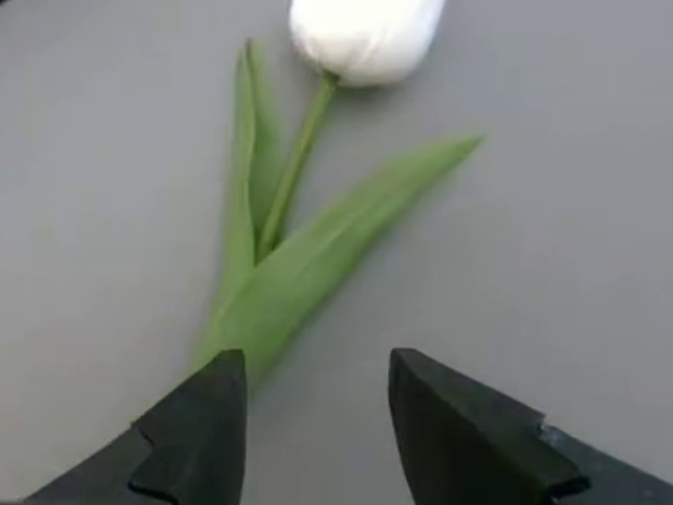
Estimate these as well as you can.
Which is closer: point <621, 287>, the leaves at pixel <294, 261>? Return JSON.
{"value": "leaves at pixel <294, 261>"}
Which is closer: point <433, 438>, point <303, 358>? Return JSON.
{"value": "point <433, 438>"}
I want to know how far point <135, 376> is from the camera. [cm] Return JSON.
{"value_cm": 13.7}
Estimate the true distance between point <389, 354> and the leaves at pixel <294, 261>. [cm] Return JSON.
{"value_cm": 3.4}
